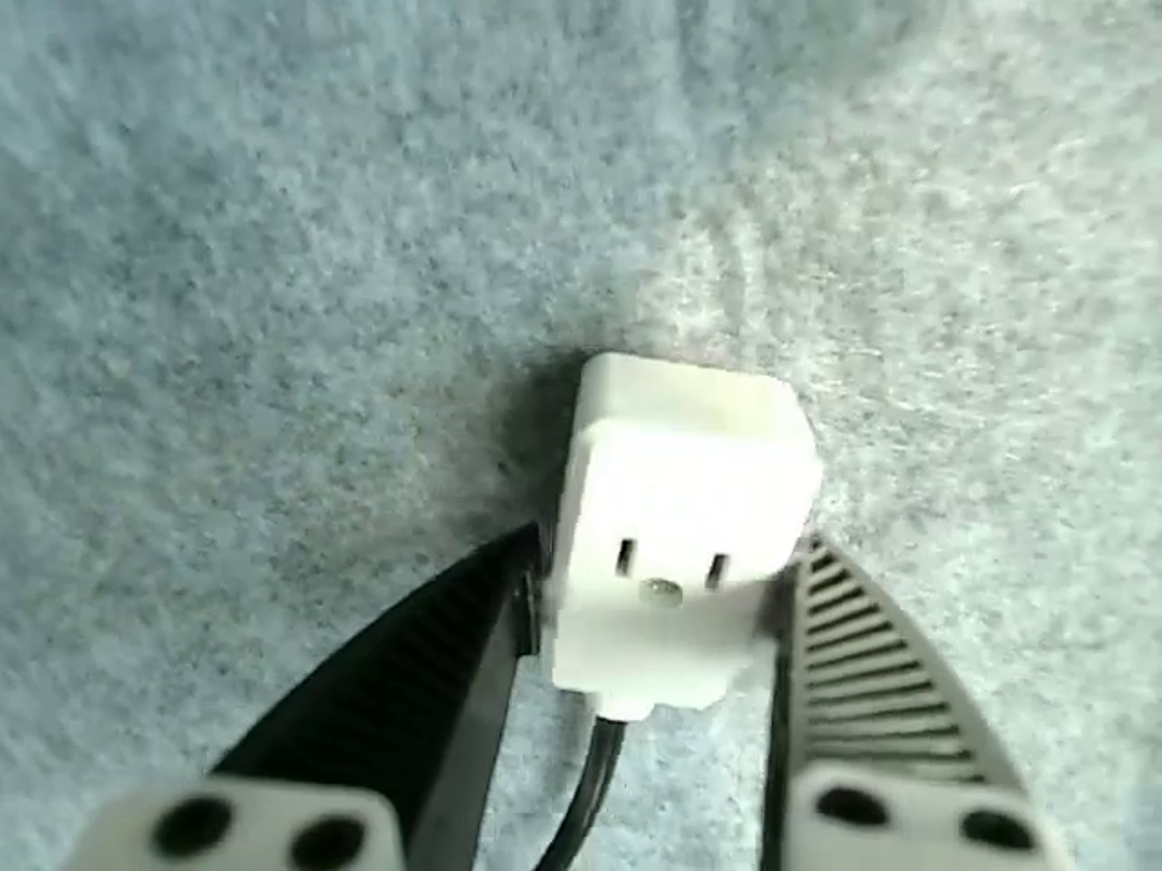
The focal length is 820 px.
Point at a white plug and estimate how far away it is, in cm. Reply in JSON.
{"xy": [696, 472], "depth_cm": 9.8}
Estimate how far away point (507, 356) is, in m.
0.114
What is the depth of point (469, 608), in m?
0.109
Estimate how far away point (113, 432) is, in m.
0.120
